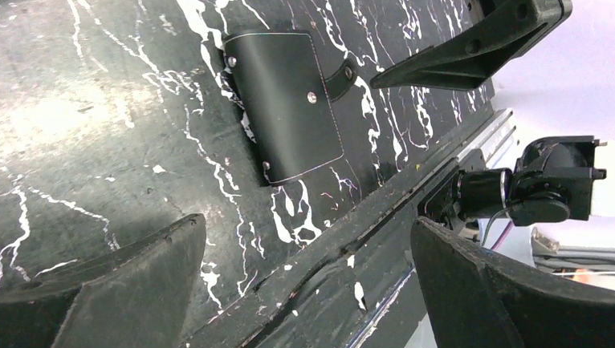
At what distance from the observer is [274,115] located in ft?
0.78

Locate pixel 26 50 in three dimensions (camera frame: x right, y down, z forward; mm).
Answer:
(-133, -59, 165)

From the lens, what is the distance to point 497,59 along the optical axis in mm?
222

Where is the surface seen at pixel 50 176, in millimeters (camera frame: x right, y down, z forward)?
(-123, 1, 166)

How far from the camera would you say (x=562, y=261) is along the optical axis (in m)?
0.65

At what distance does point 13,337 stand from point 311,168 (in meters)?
0.20

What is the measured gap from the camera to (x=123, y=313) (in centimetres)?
8.5

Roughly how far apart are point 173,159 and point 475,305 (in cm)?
17.6

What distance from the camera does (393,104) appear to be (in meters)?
0.38

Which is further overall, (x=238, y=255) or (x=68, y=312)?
(x=238, y=255)

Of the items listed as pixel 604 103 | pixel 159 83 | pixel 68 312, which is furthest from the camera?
pixel 604 103

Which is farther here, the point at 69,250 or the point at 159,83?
the point at 159,83

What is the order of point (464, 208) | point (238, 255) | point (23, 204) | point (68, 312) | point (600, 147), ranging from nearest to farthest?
1. point (68, 312)
2. point (23, 204)
3. point (238, 255)
4. point (600, 147)
5. point (464, 208)

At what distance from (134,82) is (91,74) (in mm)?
21

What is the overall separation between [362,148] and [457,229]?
18.8 cm

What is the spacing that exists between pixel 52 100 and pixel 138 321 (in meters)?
0.13

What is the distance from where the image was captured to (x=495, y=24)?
0.19 metres

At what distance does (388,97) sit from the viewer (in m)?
0.37

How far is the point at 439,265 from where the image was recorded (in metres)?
0.12

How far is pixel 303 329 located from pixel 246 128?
0.16 meters

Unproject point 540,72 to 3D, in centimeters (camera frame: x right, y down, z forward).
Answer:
(39.5, -17.2, 57.9)

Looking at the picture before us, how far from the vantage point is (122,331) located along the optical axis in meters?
0.09

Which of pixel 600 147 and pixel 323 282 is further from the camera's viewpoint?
pixel 600 147
